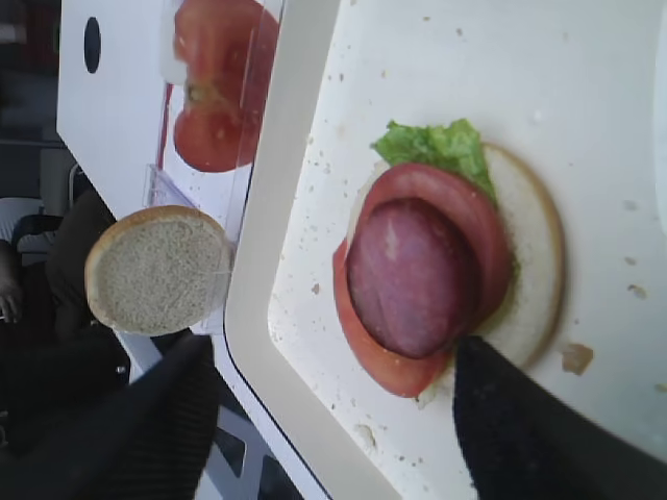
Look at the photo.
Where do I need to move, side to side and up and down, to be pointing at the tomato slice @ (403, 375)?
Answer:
Needs 2.6 centimeters to the right and 4.7 centimeters down to point at the tomato slice @ (403, 375).
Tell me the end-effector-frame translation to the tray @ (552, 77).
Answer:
I'd say 6.9 centimeters to the right, 6.1 centimeters up and 7.1 centimeters forward.
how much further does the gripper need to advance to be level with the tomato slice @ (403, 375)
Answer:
Close to 6.2 centimeters.
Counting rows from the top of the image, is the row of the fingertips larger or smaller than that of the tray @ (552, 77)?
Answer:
The row number is larger for the fingertips.
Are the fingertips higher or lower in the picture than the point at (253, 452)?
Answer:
The fingertips are higher in the picture.
